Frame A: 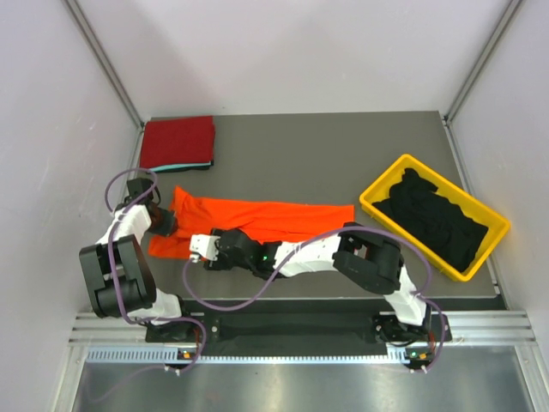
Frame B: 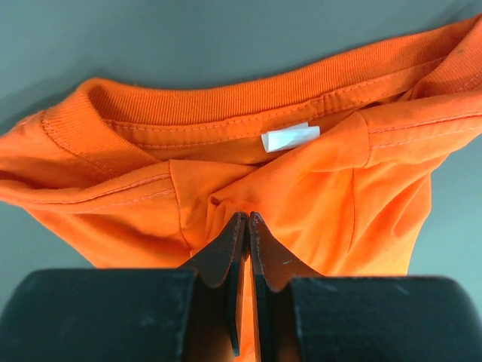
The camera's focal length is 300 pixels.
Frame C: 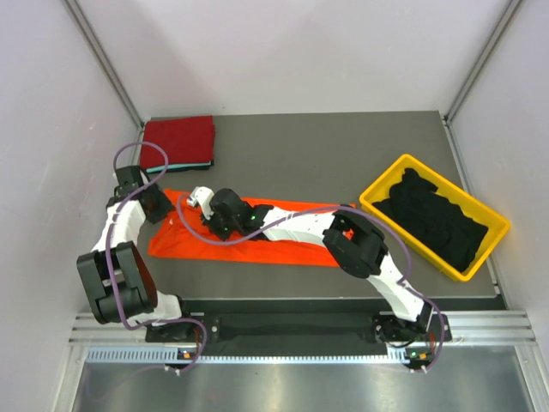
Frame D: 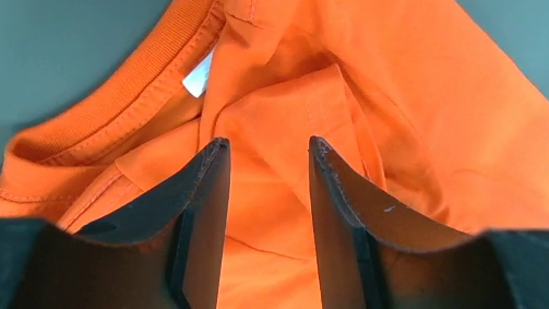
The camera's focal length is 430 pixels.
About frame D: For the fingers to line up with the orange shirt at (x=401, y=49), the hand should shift 7 cm to the right.
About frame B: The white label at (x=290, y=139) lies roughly 5 cm from the fingertips.
